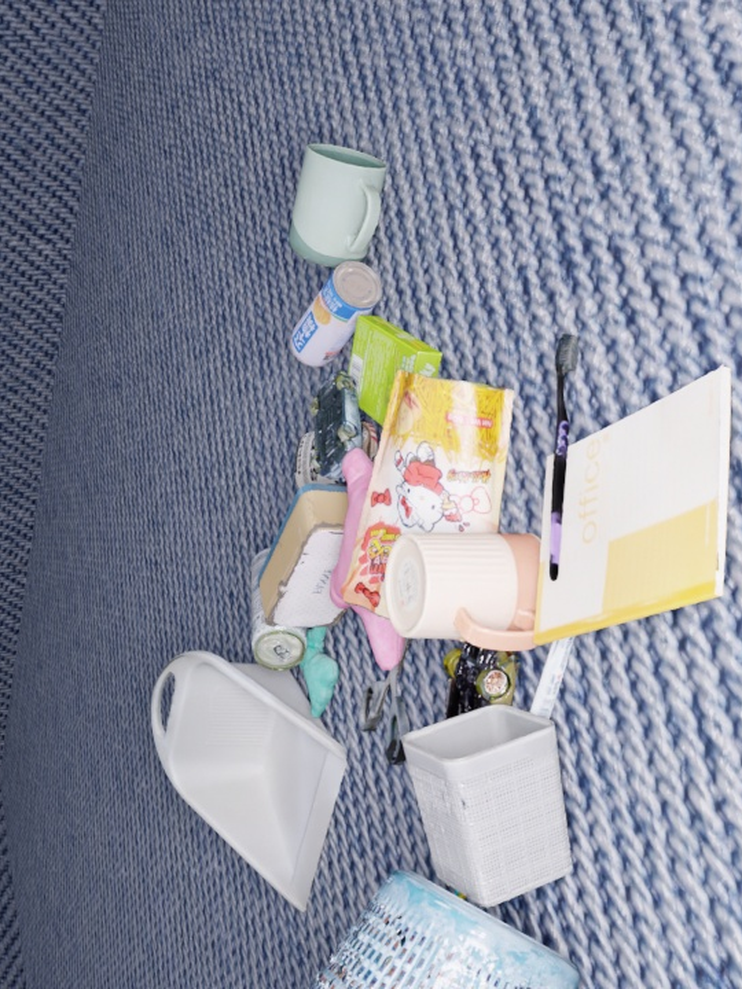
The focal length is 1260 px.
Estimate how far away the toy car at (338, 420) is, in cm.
122.1
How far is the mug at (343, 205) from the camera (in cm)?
125.7
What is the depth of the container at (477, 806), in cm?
90.8
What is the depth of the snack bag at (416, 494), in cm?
103.5
